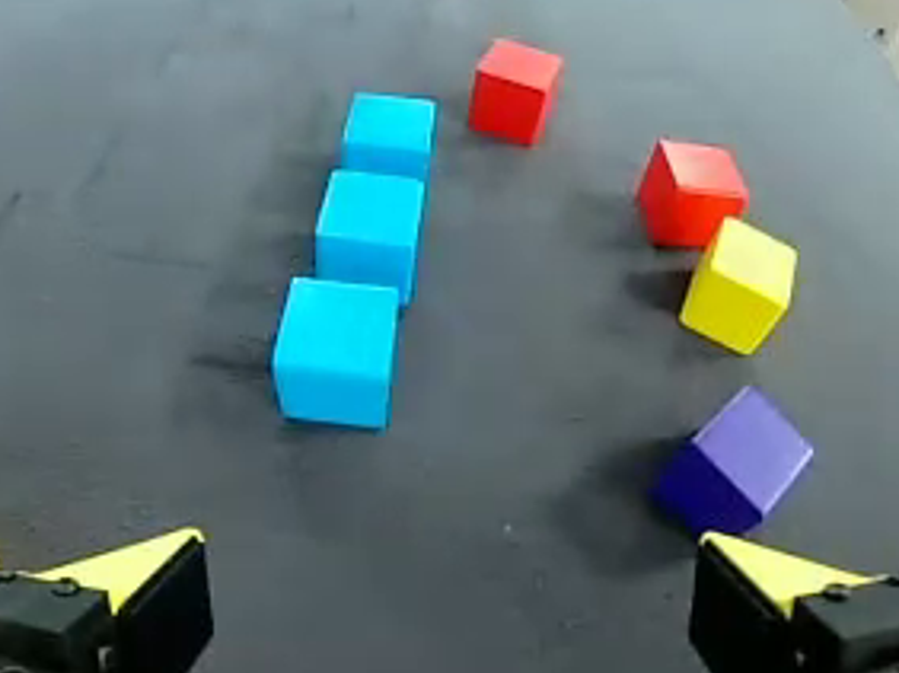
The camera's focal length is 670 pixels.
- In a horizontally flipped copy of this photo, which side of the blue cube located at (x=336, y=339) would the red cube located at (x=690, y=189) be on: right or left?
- Left
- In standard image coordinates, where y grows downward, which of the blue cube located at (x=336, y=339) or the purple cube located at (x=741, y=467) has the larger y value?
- The purple cube
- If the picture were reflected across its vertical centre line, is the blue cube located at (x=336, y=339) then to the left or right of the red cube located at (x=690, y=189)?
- Right
